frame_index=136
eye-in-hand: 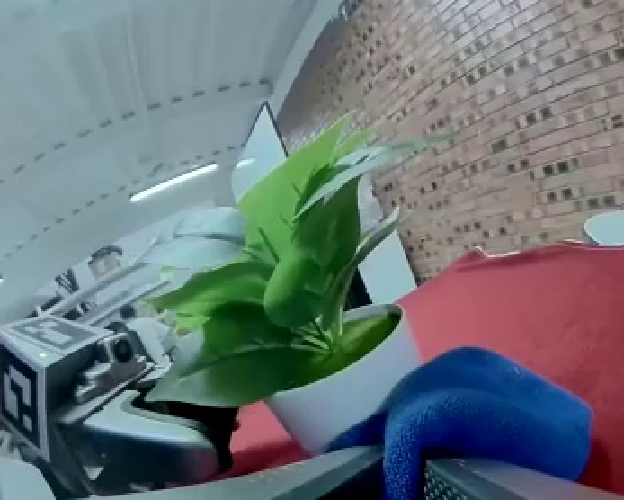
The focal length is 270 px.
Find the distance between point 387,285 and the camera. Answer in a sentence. The camera is 212 cm from point 387,285.
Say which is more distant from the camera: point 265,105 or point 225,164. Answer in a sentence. Point 225,164, it's more distant.
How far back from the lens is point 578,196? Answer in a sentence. The depth is 90 cm.
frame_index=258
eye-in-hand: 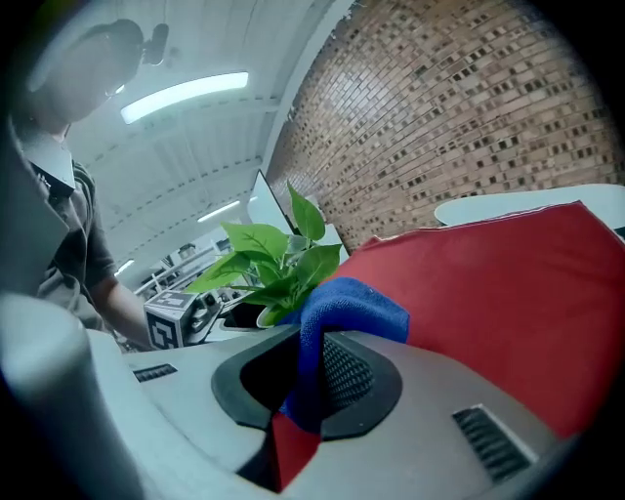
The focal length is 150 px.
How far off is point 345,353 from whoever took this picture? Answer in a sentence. The camera is 8 cm from point 345,353.
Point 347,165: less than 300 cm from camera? Yep.
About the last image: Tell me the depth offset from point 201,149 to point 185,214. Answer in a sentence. Point 185,214 is 162 cm farther back.
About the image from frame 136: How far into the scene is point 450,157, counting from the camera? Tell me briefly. Looks like 155 cm.
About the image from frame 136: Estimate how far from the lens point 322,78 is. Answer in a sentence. I'd say 247 cm.
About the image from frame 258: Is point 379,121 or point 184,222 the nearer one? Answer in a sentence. Point 379,121 is nearer.
